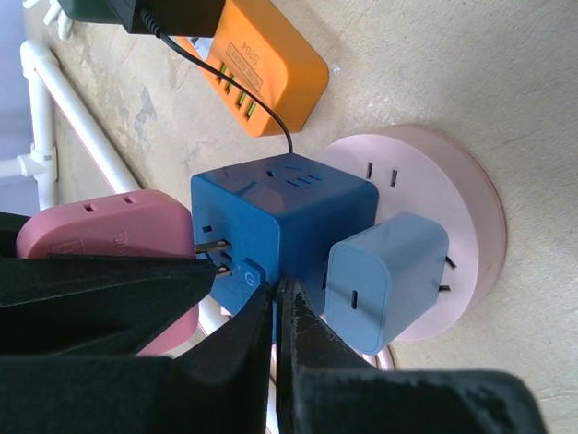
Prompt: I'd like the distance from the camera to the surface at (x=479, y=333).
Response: 18.7cm

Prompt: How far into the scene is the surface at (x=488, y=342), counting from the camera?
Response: 18.4cm

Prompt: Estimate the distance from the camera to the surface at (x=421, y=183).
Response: 15.7cm

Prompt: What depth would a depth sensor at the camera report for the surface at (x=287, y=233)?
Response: 13.8cm

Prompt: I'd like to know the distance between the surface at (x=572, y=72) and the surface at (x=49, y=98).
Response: 62.5cm

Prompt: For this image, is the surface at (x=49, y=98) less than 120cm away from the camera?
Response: yes

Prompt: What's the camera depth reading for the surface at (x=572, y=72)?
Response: 13.5cm

